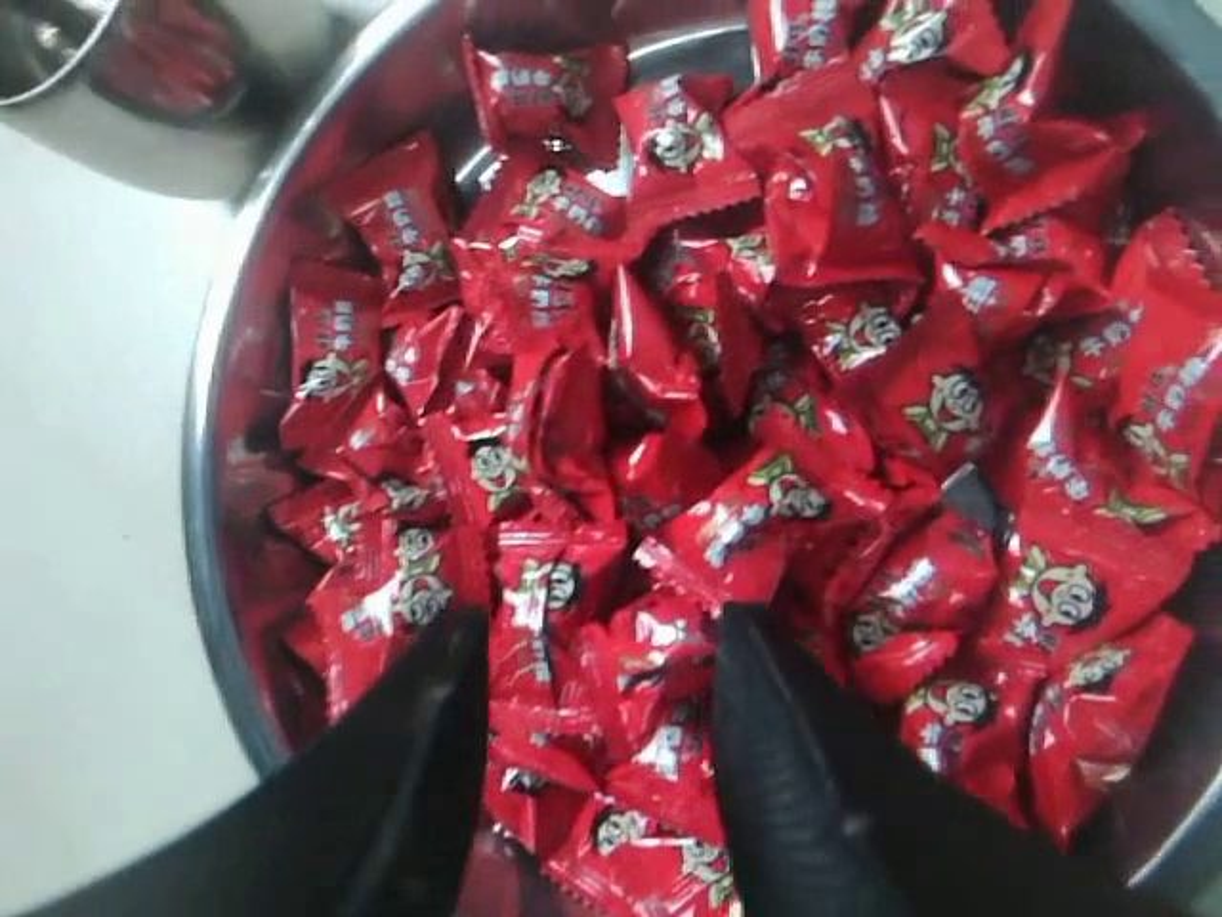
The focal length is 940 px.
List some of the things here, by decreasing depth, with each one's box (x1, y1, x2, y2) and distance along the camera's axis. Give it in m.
1. red wrapped candy: [281, 264, 384, 451]; 0.232 m
2. red wrapped candy: [325, 134, 458, 327]; 0.230 m
3. shiny metal container: [0, 0, 344, 199]; 0.222 m
4. red wrapped candy: [464, 36, 628, 166]; 0.217 m
5. red wrapped candy: [617, 75, 760, 245]; 0.206 m
6. red wrapped candy: [307, 527, 489, 720]; 0.205 m
7. red wrapped candy: [544, 795, 741, 917]; 0.198 m
8. red wrapped candy: [496, 523, 626, 642]; 0.194 m
9. red wrapped candy: [605, 699, 726, 846]; 0.192 m
10. red wrapped candy: [878, 65, 981, 231]; 0.188 m
11. red wrapped candy: [855, 0, 1008, 80]; 0.186 m
12. red wrapped candy: [611, 424, 724, 533]; 0.181 m
13. red wrapped candy: [846, 510, 997, 703]; 0.181 m
14. red wrapped candy: [727, 65, 920, 287]; 0.179 m
15. red wrapped candy: [978, 504, 1199, 671]; 0.172 m
16. red wrapped candy: [861, 309, 1010, 480]; 0.172 m
17. red wrapped candy: [899, 659, 1043, 827]; 0.172 m
18. red wrapped candy: [1029, 613, 1193, 848]; 0.163 m
19. round metal bowl: [183, 0, 1222, 900]; 0.150 m

